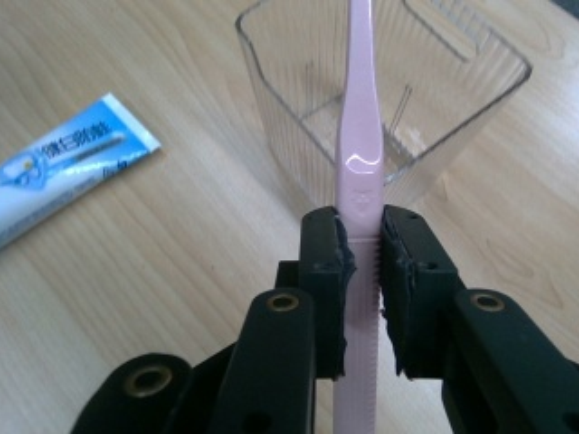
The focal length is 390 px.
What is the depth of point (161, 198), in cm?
26.5
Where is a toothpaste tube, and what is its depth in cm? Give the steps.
Pixel: (100, 141)
Opposite edges: (13, 157), (49, 213)
Apparent span = √((49 - 13)² + (213 - 157)²) = 67 px
Actual span ≈ 4.1 cm
Distance from the camera = focal length · actual span / apparent span = 390 · 4.1 / 67 = 23.9 cm
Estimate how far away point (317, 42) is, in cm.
23.7
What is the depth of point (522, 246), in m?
0.264
